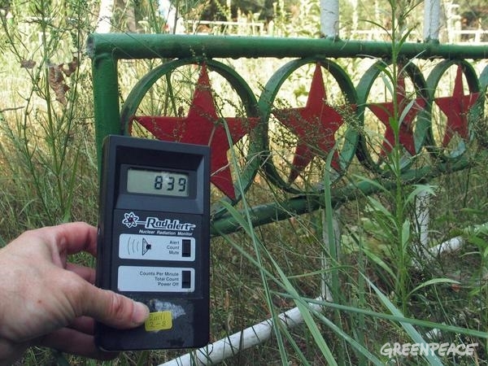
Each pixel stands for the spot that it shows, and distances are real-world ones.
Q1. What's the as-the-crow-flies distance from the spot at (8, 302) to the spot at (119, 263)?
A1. About 8.3 centimetres.

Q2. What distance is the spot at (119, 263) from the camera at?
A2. About 67.2 centimetres.

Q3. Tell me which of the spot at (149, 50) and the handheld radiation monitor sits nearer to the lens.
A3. The handheld radiation monitor.

